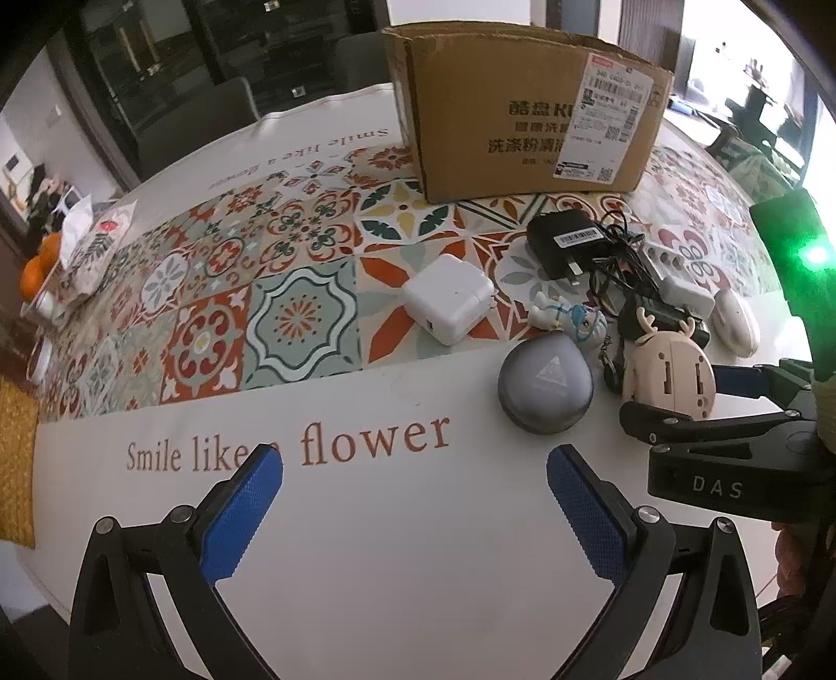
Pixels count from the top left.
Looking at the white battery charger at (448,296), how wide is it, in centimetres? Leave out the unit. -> 5.0
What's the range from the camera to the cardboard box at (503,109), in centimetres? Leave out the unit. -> 17.4
